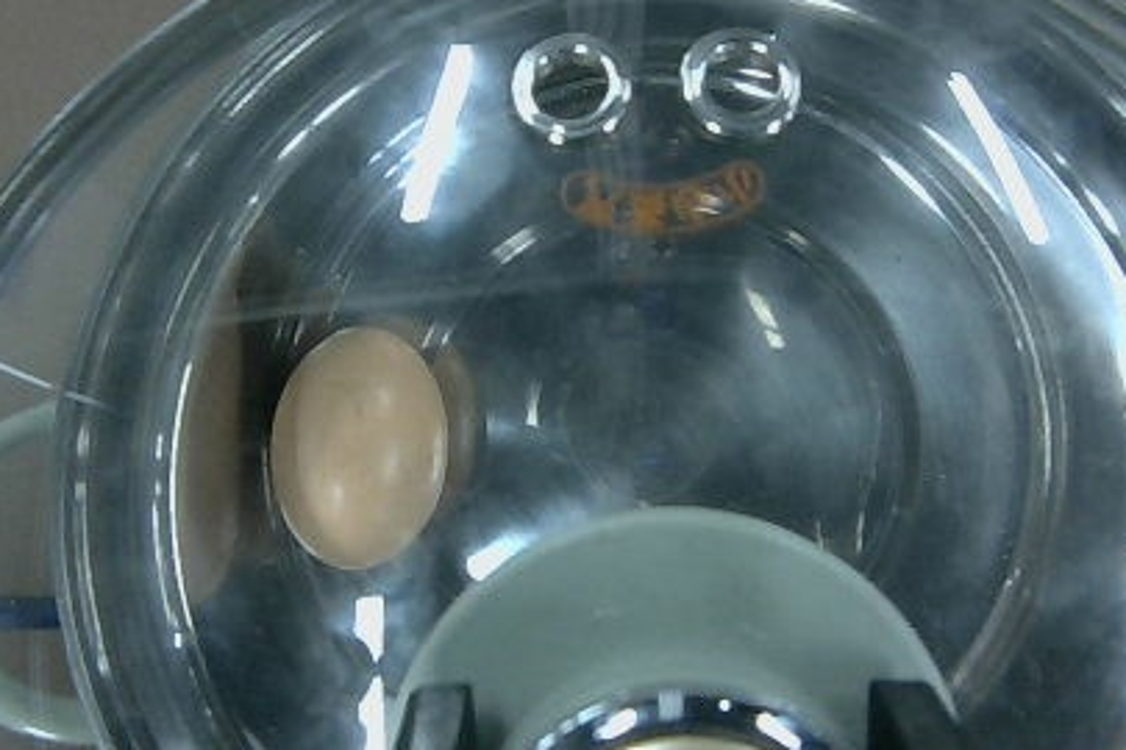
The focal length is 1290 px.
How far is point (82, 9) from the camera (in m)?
0.377
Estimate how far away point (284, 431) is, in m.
0.275
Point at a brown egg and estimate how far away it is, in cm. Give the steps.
Pixel: (360, 429)
Opposite edges: (358, 329), (358, 568)
Span in the image = 568 - 329 = 239 px
Actual span: about 5.2 cm
Depth = focal length * actual span / span in the image = 1290 * 5.2 / 239 = 28.1 cm
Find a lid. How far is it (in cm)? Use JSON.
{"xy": [546, 206], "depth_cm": 27.3}
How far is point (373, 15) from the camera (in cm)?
22.2
